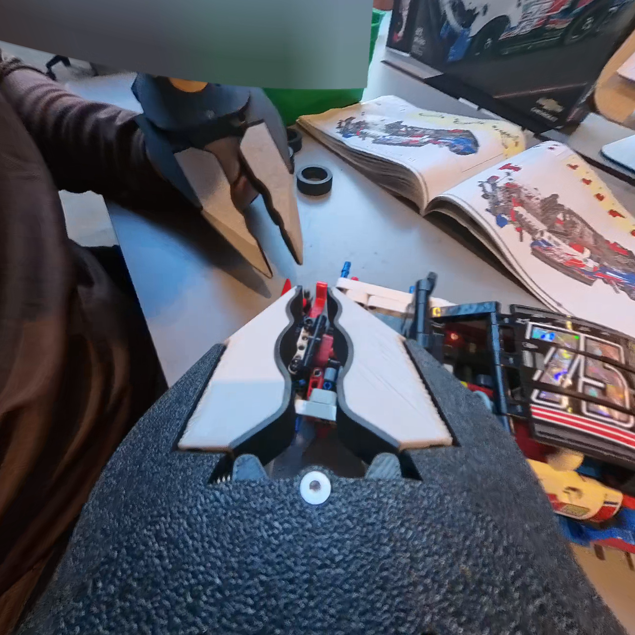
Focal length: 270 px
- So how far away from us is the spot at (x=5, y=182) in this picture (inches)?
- about 7.4 in
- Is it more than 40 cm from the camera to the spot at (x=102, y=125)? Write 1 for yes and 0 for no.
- 0
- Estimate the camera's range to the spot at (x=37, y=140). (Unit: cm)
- about 25.2 cm
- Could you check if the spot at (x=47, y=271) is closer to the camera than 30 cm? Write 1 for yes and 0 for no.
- 1
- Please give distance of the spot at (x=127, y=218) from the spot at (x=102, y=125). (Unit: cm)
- about 8.1 cm
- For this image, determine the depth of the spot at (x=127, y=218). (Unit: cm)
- about 28.2 cm
